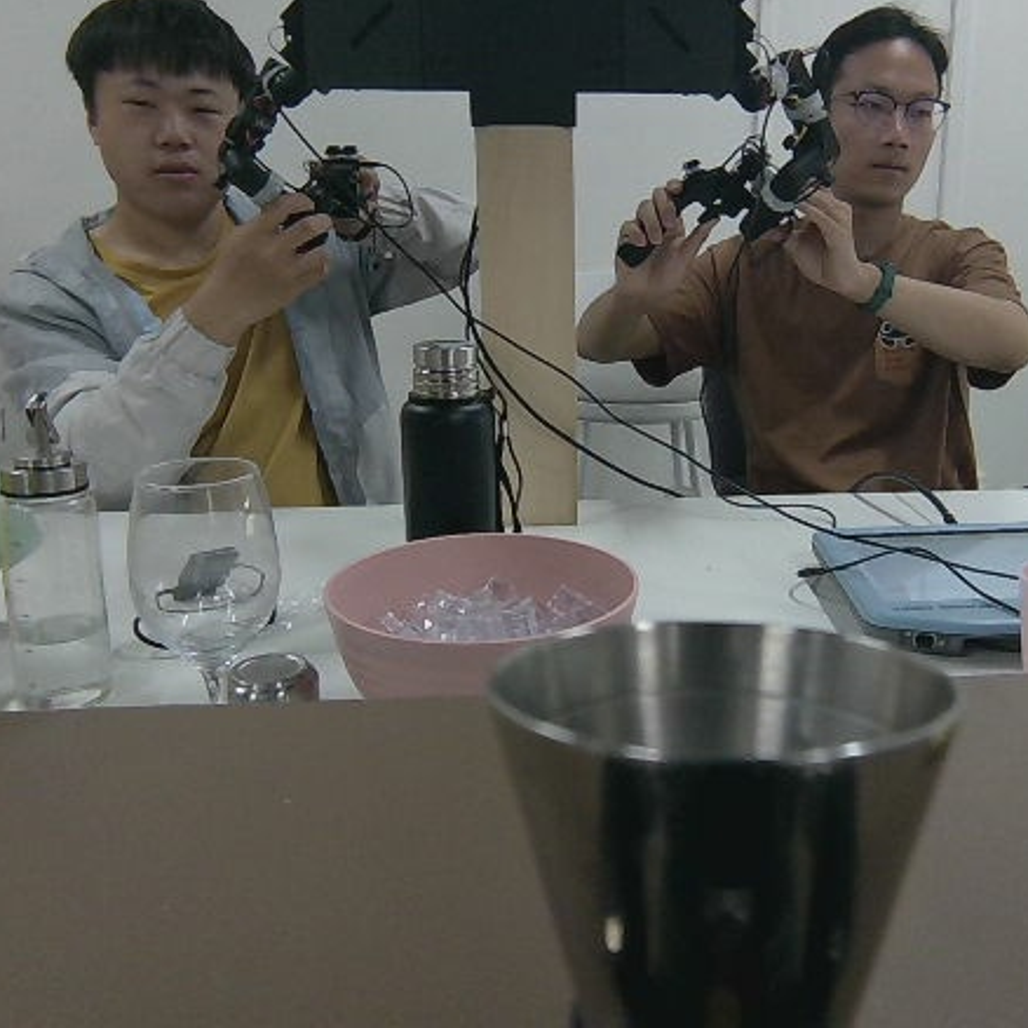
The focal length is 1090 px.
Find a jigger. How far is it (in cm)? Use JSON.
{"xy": [721, 782], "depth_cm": 18.4}
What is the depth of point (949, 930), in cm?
35.6
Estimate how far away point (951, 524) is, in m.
1.068
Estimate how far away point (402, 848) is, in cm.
39.9
